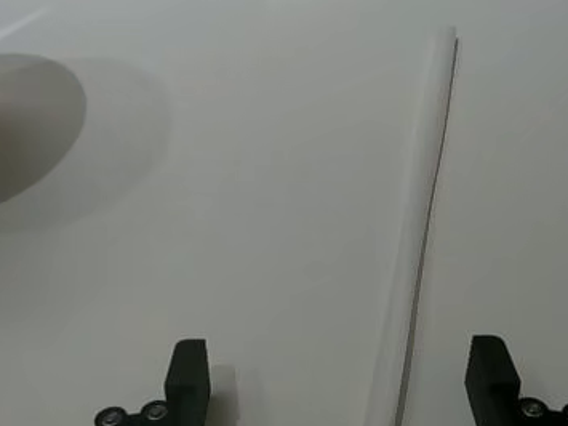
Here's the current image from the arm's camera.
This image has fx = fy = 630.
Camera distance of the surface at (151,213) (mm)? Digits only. 224
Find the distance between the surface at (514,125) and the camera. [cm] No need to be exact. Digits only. 24
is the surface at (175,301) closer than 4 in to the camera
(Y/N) N.
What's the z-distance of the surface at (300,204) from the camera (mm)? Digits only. 223
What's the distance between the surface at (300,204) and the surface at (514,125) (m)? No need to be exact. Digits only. 0.09
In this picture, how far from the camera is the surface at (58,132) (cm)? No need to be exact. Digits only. 25
